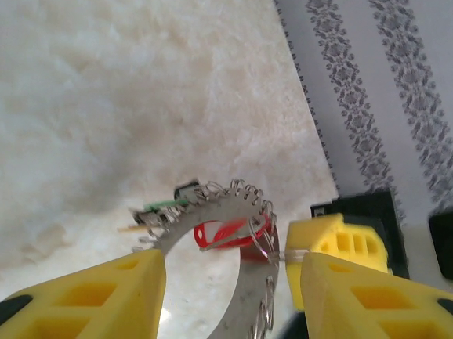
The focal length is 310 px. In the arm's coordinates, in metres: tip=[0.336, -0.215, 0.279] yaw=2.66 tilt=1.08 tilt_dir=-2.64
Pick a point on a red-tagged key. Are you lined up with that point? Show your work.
Red-tagged key: at (233, 233)
Where the gripper would land if it went straight down: (14, 267)
Offset right in the image ≈ 0.062 m
Offset up in the image ≈ 0.019 m
Image right, in the arm's axes = (cos(yaw), sin(yaw)) = (cos(2.66), sin(2.66)) = (-0.886, 0.463)
Image up, in the arm's axes = (-sin(yaw), cos(yaw)) = (-0.463, -0.886)
Move = offset right × image right + offset up × image up = 0.062 × (-0.886, 0.463) + 0.019 × (-0.463, -0.886) = (-0.064, 0.012) m
Target = tip + move = (0.336, -0.215) + (-0.064, 0.012) = (0.272, -0.203) m
Distance to move = √((-0.064)² + 0.012²) = 0.065 m
Lined up (within 0.02 m)? 0.065 ≥ 0.02, so no
